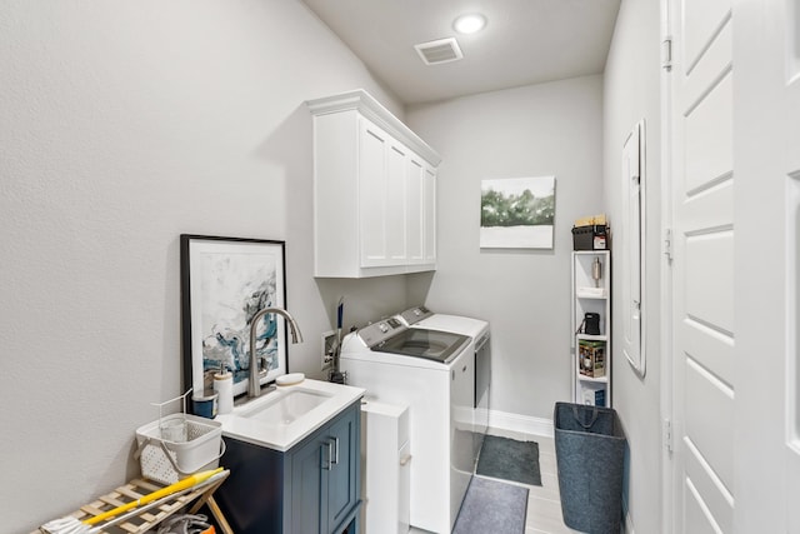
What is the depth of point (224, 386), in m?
1.45
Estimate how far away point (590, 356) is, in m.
2.55
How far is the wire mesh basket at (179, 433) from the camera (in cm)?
119.1
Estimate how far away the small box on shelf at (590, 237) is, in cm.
255.3
